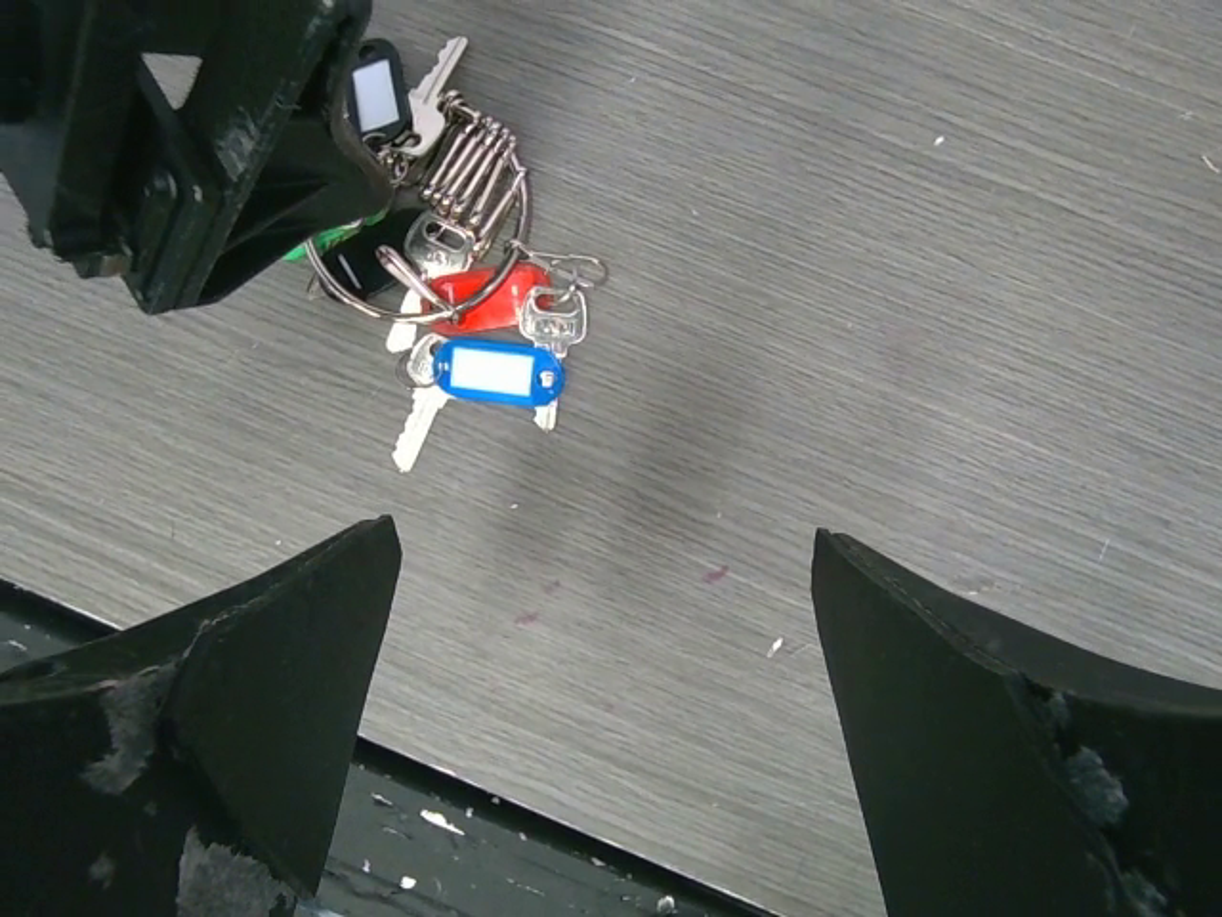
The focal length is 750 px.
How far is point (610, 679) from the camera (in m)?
0.282
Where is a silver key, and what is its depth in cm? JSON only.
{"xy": [426, 96], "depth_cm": 26.7}
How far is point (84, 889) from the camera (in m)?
0.068
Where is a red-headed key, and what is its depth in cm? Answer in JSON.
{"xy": [499, 310], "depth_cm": 27.4}
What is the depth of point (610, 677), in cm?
28.2
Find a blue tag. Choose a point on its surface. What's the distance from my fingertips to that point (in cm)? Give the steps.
Where the fingertips would meet: pixel (599, 548), depth ≈ 14.9 cm
Blue tag: pixel (478, 371), depth ≈ 27.3 cm
Forward = object depth - fingertip depth = 27.3 - 14.9 = 12.4 cm
Right of the fingertips ≈ -4.7 cm
Down from the fingertips ≈ -4.9 cm
Distance = sqrt(forward^2 + right^2 + down^2) = sqrt(12.4^2 + (-4.7)^2 + (-4.9)^2) = 14.1 cm
